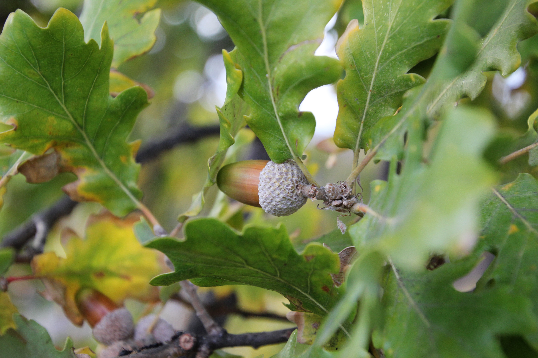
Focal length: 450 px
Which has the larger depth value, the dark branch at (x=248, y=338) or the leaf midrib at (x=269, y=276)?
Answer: The dark branch.
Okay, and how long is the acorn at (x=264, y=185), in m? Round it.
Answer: Approximately 0.03 m.
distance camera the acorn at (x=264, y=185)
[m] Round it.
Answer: Approximately 0.14 m.
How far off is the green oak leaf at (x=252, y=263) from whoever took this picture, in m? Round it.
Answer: Approximately 0.12 m.
